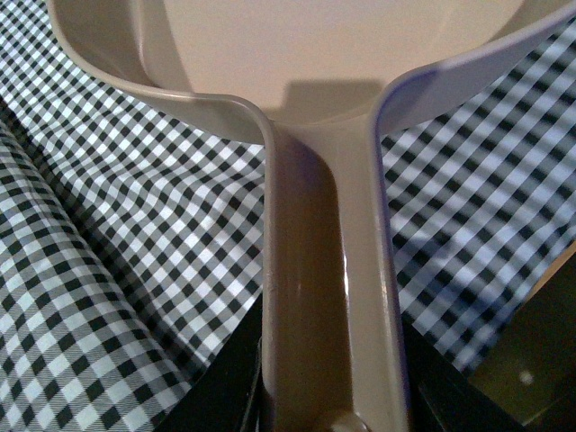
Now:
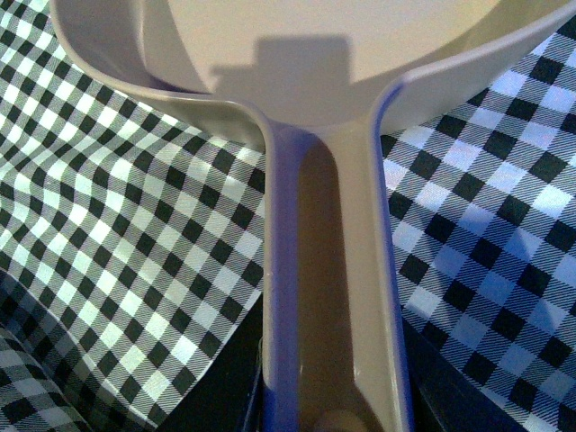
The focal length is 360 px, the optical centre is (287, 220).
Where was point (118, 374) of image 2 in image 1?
[174, 314]
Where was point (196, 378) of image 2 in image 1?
[223, 323]
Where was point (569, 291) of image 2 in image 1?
[441, 306]
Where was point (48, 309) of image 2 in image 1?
[133, 268]
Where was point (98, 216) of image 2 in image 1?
[179, 216]
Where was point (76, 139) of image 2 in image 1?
[174, 166]
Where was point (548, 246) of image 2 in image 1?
[435, 280]
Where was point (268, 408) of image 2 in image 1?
on the gripper
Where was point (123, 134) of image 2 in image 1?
[206, 170]
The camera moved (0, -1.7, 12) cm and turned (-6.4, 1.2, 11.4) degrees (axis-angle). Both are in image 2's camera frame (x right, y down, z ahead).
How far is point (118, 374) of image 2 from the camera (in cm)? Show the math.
In image 1: (174, 314)
Lens distortion: small
Corrected for the turn = (174, 314) rotated by (6.4, -1.2, -11.4) degrees = (185, 293)
Shift in y = 293 - 374 = -81 px
Pixels from centre = 293 - 220 = 73 px
Depth = (focal length * move down - pixels from centre * move ahead) / shift = (360 * (-1.7) - 73 * 12) / (-81) = (-612 - 876) / (-81) = -1488 / (-81) = 18.4 cm
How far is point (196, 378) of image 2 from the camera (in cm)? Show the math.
In image 1: (223, 323)
Lens distortion: small
Corrected for the turn = (223, 323) rotated by (6.4, -1.2, -11.4) degrees = (234, 292)
Shift in y = 292 - 378 = -86 px
Pixels from centre = 292 - 220 = 72 px
Depth = (focal length * move down - pixels from centre * move ahead) / shift = (360 * (-1.7) - 72 * 12) / (-86) = (-612 - 864) / (-86) = -1476 / (-86) = 17.2 cm
